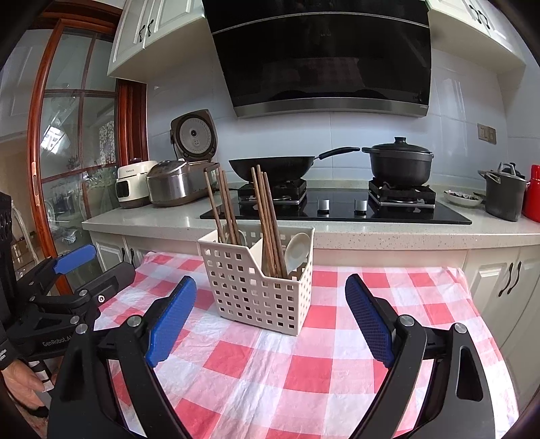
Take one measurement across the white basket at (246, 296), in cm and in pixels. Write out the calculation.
True span ≈ 16.2 cm
Opposite edges: (250, 324), (257, 224)
Apparent span = √((257 - 250)² + (324 - 224)²) = 100 px
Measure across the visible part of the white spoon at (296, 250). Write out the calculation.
True span ≈ 6.7 cm
Opposite edges: (287, 273), (304, 233)
Apparent span = √((304 - 287)² + (273 - 233)²) = 43 px
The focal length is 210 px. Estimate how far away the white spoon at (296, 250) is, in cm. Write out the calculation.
Distance = focal length × true span / apparent span = 210 × 6.7 / 43 = 32.7 cm
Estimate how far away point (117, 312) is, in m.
0.317
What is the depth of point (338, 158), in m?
0.936
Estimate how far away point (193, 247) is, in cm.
56.6
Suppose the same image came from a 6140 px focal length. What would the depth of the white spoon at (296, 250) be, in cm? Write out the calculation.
Distance = focal length × true span / apparent span = 6140 × 6.7 / 43 = 956.7 cm
